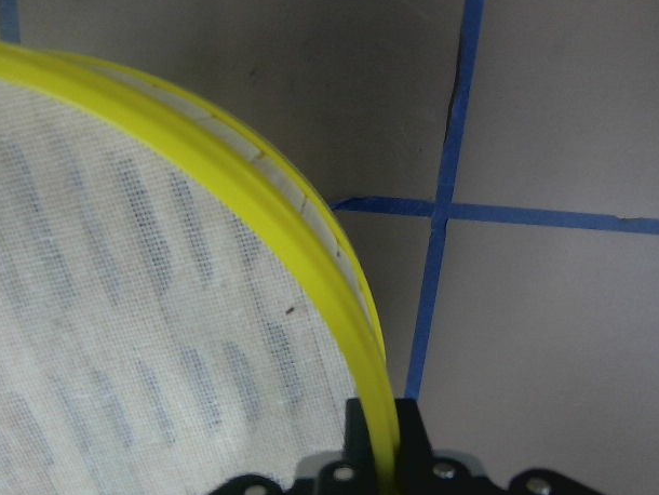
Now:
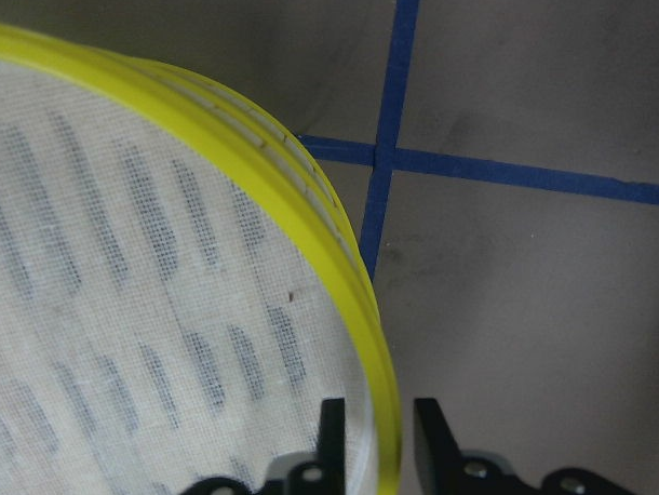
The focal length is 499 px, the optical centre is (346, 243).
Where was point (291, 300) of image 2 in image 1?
moved
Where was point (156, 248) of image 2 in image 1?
moved
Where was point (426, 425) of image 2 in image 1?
on the gripper
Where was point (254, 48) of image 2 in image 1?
out of view
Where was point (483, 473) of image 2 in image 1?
on the gripper
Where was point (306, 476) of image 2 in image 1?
on the gripper
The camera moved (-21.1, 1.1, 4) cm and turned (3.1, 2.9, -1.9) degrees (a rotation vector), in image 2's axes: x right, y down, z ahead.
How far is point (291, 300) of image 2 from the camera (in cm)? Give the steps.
In image 1: it moved, so can't triangulate
Depth by eye: about 15.3 cm
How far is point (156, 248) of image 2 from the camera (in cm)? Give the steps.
In image 1: it moved, so can't triangulate
Depth by eye: about 14.7 cm
